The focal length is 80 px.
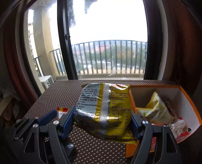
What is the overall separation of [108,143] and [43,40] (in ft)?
8.59

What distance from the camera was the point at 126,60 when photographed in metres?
0.69

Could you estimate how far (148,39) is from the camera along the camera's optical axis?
462 millimetres

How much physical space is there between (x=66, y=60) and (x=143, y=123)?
74.4 centimetres

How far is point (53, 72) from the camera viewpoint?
2.14m

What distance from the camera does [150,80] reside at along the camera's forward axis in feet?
1.66

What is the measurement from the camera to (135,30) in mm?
485

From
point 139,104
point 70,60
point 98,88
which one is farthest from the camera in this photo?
point 70,60

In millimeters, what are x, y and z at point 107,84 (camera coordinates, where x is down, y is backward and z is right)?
(-2, -110, 9)

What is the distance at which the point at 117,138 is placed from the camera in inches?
2.91

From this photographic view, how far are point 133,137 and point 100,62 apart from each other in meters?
0.73

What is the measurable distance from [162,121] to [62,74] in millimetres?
2642

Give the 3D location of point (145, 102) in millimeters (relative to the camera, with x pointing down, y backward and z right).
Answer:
(69, -295, 198)

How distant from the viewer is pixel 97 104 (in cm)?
9.4

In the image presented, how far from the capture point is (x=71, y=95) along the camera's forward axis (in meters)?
0.45

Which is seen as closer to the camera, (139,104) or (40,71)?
(139,104)

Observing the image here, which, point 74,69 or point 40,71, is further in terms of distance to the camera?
point 40,71

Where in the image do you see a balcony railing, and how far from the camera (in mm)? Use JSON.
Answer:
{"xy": [108, 56], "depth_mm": 690}
